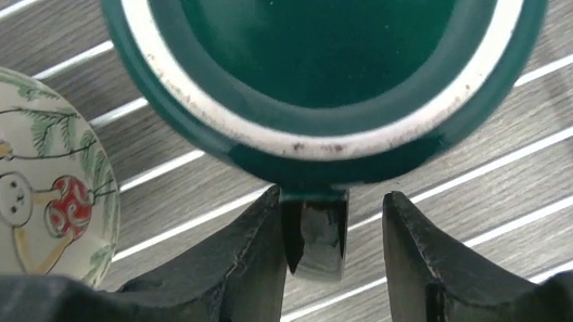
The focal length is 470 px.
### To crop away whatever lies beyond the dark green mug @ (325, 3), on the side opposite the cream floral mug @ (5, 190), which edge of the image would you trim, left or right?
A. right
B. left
A.

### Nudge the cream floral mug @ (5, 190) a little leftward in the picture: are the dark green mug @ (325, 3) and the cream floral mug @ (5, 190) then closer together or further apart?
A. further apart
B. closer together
A.

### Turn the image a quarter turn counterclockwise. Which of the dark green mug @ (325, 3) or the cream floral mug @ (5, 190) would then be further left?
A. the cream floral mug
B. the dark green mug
B.

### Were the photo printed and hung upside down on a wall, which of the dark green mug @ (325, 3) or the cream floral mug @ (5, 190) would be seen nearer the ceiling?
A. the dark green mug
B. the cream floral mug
B.

